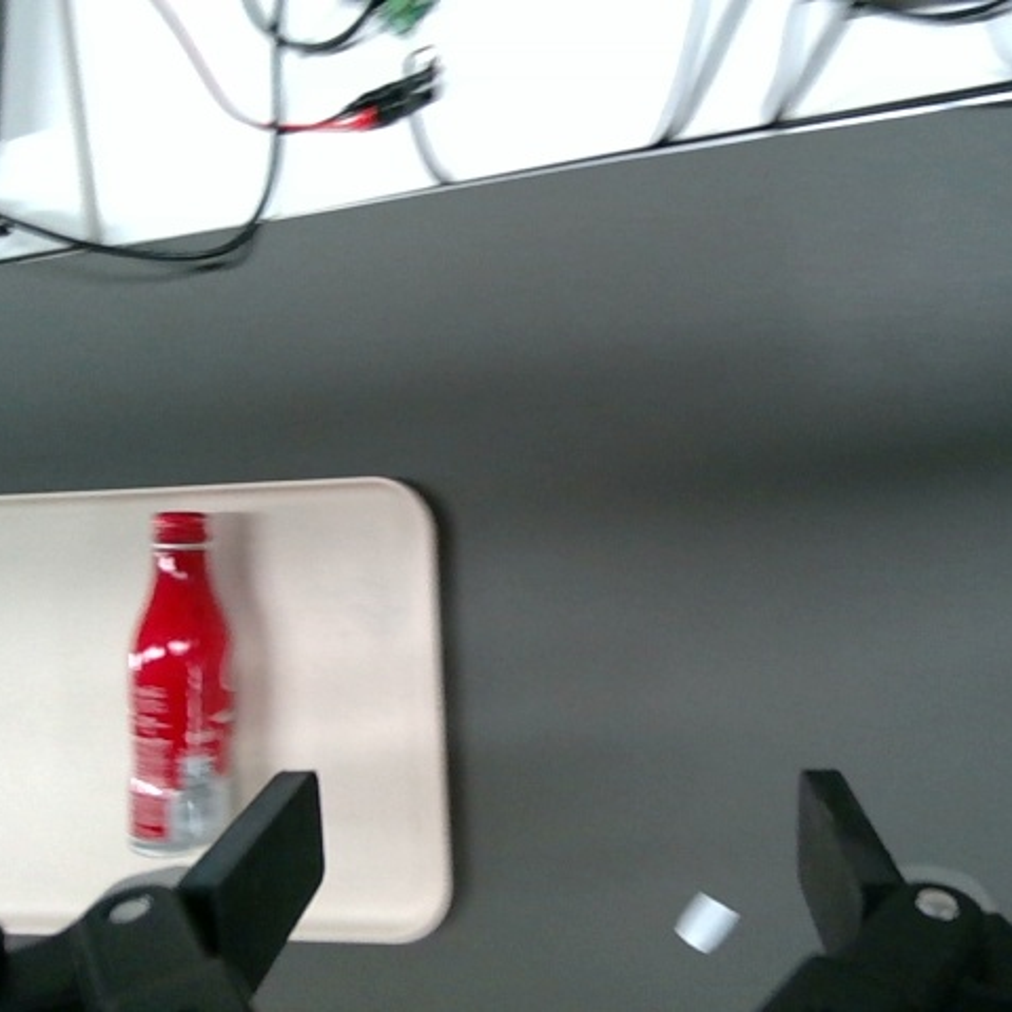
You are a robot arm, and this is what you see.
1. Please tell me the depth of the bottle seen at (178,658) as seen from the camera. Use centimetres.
44.7 cm
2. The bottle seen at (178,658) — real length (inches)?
7.5 in
